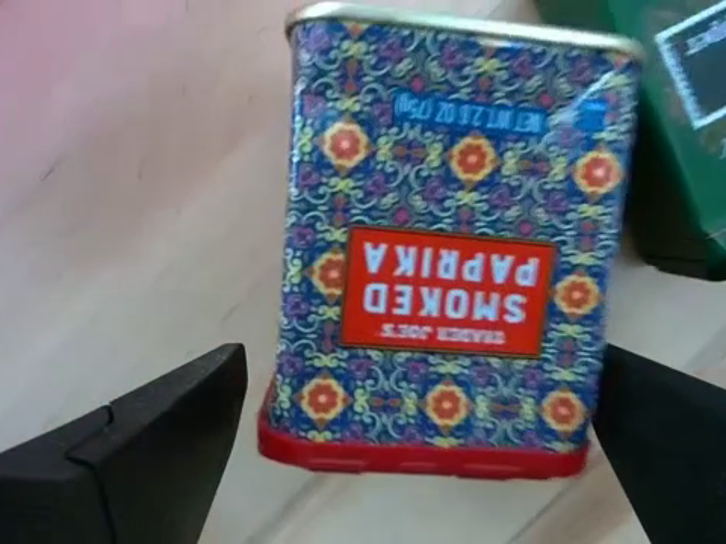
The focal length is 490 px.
Looking at this photo, would you say the smoked paprika tin seen at [442, 241] is nearer to the camera than the surface at [155, 37]?
yep
Give me the depth of the surface at [108, 37]. (Unit: inches) No need to be exact. Leave out the unit.
5
From the camera, how far is the surface at [602, 381] (inches)? No need to be exact. Leave out the unit.
4
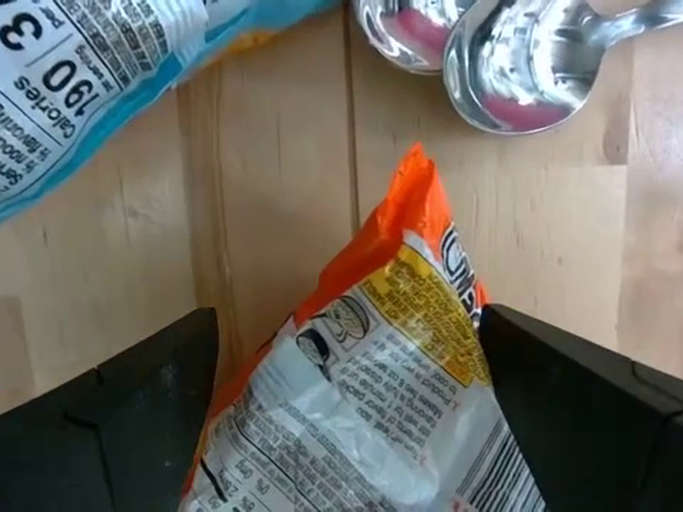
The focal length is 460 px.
Looking at this photo, would you say the blue-and-white noodle packet seen at [20, 105] is nearer to the camera than the orange snack packet seen at [383, 384]?
yep
Give me the depth of the surface at [404, 43]. (Unit: inches) No need to be exact. Leave out the unit.
4
From the camera, how far is the surface at [552, 334] (inches)? No need to be exact. Leave out the unit.
4
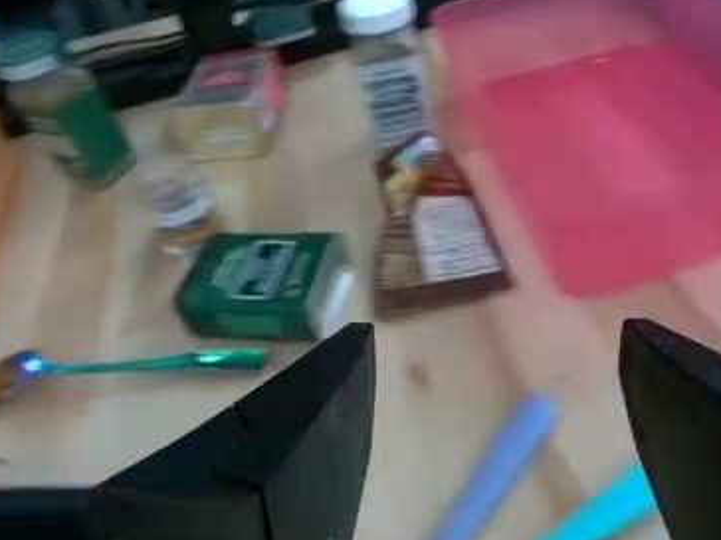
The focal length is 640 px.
Looking at this photo, would you say the surface at [298, 380] is nearer to the camera than the green box seen at [260, 281]?
yep
Give me the depth of the surface at [205, 137]. (Unit: inches) No need to be exact. Leave out the unit.
20
From the camera, how far is the brown packet seen at [436, 234] (inches)? No need to be exact. Leave out the unit.
15
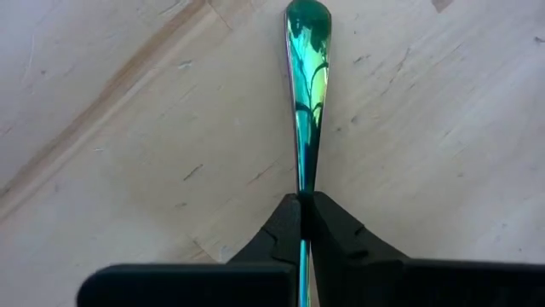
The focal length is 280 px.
Give me the depth of the surface at [152, 178]. (Unit: inches) No need to be exact. Leave out the unit.
4
From the camera, how far is the iridescent spoon seen at [304, 112] (inches)? No need to be exact. Leave out the unit.
4
